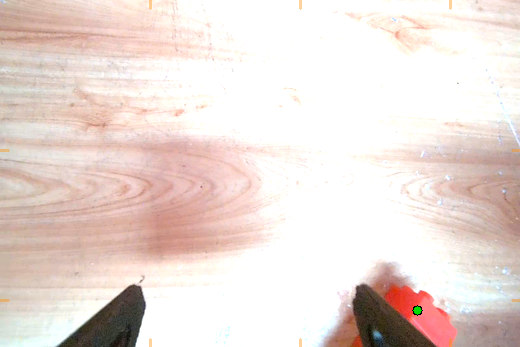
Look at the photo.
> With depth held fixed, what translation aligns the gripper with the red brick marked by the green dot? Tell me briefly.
Roughly 12.1 cm right and 6.1 cm down.
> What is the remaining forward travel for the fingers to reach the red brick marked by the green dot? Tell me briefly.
3.2 cm along the approach axis.
